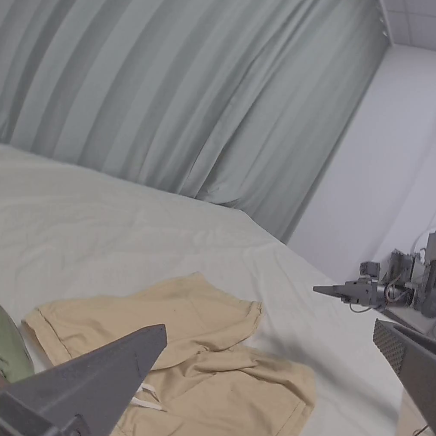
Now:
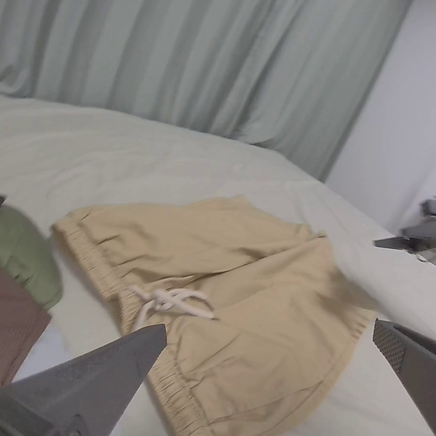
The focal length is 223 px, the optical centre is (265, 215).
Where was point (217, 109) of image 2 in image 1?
[186, 169]
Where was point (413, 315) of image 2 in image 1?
[361, 385]
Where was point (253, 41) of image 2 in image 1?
[224, 106]
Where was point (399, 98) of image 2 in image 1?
[361, 158]
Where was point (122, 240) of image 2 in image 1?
[83, 337]
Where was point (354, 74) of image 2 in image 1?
[320, 136]
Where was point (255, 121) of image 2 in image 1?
[222, 182]
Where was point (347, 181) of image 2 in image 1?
[311, 237]
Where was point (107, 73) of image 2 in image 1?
[81, 128]
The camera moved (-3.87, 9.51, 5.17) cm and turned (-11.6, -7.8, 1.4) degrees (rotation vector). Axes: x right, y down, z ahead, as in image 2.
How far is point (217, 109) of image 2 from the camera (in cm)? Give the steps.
Match in image 1: (186, 169)
Lens distortion: too large to triangulate
Depth: about 127.3 cm
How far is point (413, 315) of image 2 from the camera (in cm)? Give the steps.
Match in image 1: (361, 385)
Lens distortion: too large to triangulate
Depth: about 47.6 cm
